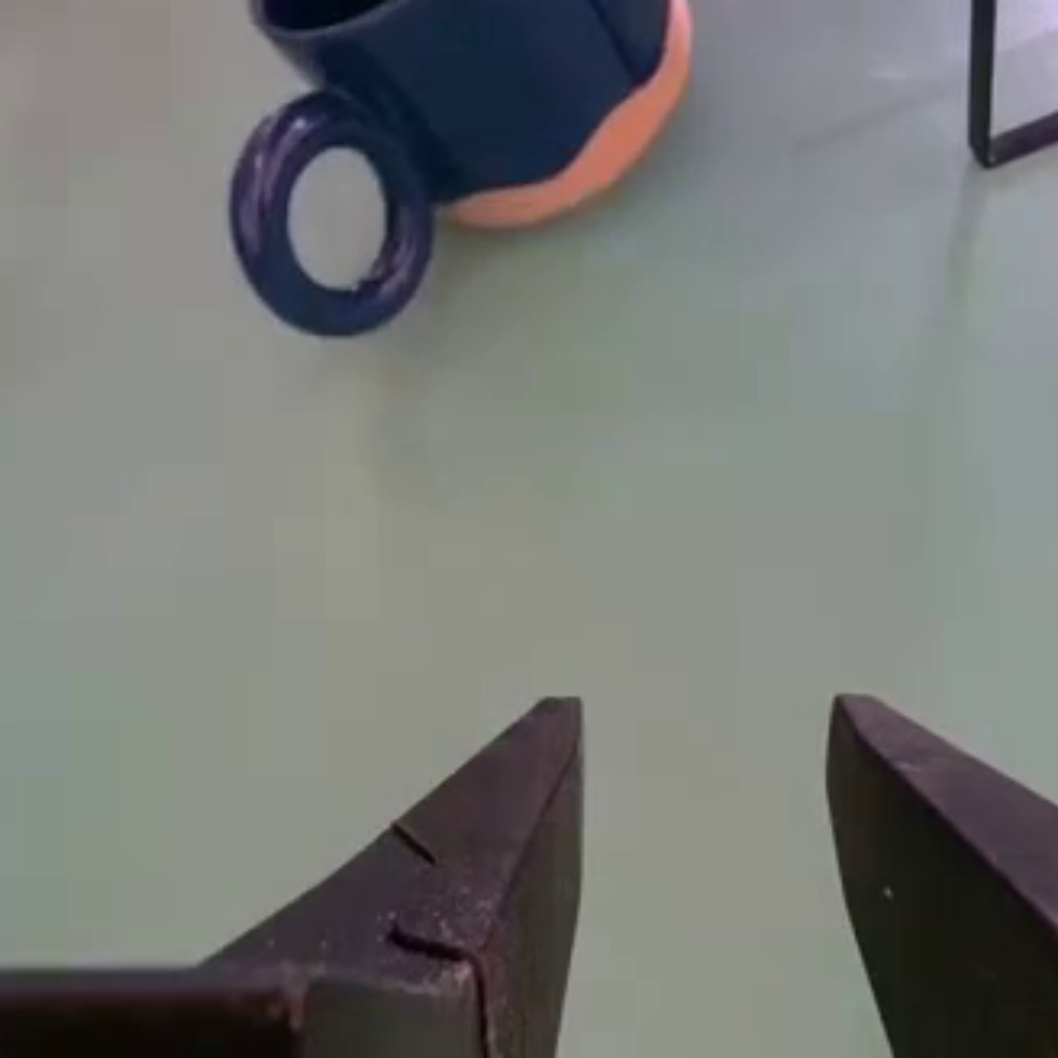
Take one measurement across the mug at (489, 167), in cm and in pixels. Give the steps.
True size ≈ 10.9 cm
Edges: (237, 167), (627, 167)
Size in the image = 627 - 237 = 390 px
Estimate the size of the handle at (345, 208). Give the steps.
True size ≈ 5.5 cm
Edges: (242, 260), (418, 172)
Size in the image = √((418 - 242)² + (260 - 172)²) = 197 px
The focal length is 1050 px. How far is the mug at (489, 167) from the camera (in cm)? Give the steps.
Depth = focal length · true size / size in the image = 1050 · 10.9 / 390 = 29.3 cm
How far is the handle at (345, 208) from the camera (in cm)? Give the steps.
Depth = focal length · true size / size in the image = 1050 · 5.5 / 197 = 29.3 cm
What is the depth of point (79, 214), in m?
0.405
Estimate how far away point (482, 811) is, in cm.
7.7
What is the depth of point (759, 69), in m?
0.351
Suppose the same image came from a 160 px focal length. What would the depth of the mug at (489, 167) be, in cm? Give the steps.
Depth = focal length · true size / size in the image = 160 · 10.9 / 390 = 4.5 cm
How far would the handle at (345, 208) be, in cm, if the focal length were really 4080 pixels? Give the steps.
Depth = focal length · true size / size in the image = 4080 · 5.5 / 197 = 113.9 cm
